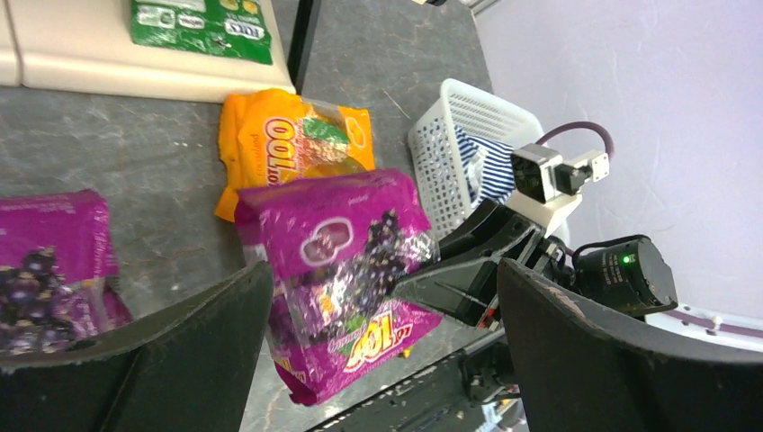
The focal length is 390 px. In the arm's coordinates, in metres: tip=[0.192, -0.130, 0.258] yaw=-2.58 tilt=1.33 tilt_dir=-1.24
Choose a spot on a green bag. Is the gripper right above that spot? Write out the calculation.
Green bag: at (215, 27)
Where the gripper would land: (173, 316)
Offset right in the picture: about -0.022 m, ignoring height (the point only appears right of the landing spot because of the viewpoint)
Offset up in the picture: about 0.263 m
Picture right, in the arm's axes = (cos(yaw), sin(yaw)) = (cos(-2.58), sin(-2.58)) = (-0.846, -0.533)
Picture up, in the arm's axes = (-sin(yaw), cos(yaw)) = (0.533, -0.846)
Move = offset right * picture right + offset up * picture up = -0.022 * (-0.846, -0.533) + 0.263 * (0.533, -0.846) = (0.159, -0.211) m
Target = tip + move = (0.192, -0.130) + (0.159, -0.211) = (0.351, -0.341) m
Length of the move = sqrt(0.159^2 + (-0.211)^2) = 0.264 m
Lined up (within 0.02 m)? 0.264 >= 0.02, so no
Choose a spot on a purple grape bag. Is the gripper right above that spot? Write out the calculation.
Purple grape bag: at (335, 229)
Where the gripper would land: (173, 316)
Offset right in the picture: about 0.050 m
Offset up in the picture: about 0.051 m
Picture right, in the arm's axes = (cos(yaw), sin(yaw)) = (cos(-2.58), sin(-2.58)) = (-0.846, -0.533)
Picture up, in the arm's axes = (-sin(yaw), cos(yaw)) = (0.533, -0.846)
Move = offset right * picture right + offset up * picture up = 0.050 * (-0.846, -0.533) + 0.051 * (0.533, -0.846) = (-0.015, -0.070) m
Target = tip + move = (0.192, -0.130) + (-0.015, -0.070) = (0.177, -0.200) m
Length of the move = sqrt((-0.015)^2 + (-0.070)^2) = 0.072 m
Lined up (within 0.02 m)? 0.072 >= 0.02, so no
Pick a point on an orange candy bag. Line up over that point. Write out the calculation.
Orange candy bag: at (292, 139)
Where the gripper would land: (173, 316)
Offset right in the picture: about 0.058 m
Offset up in the picture: about 0.164 m
Picture right, in the arm's axes = (cos(yaw), sin(yaw)) = (cos(-2.58), sin(-2.58)) = (-0.846, -0.533)
Picture up, in the arm's axes = (-sin(yaw), cos(yaw)) = (0.533, -0.846)
Move = offset right * picture right + offset up * picture up = 0.058 * (-0.846, -0.533) + 0.164 * (0.533, -0.846) = (0.038, -0.170) m
Target = tip + move = (0.192, -0.130) + (0.038, -0.170) = (0.230, -0.300) m
Length of the move = sqrt(0.038^2 + (-0.170)^2) = 0.174 m
Lined up to begin with (within 0.02 m)? 0.174 >= 0.02, so no
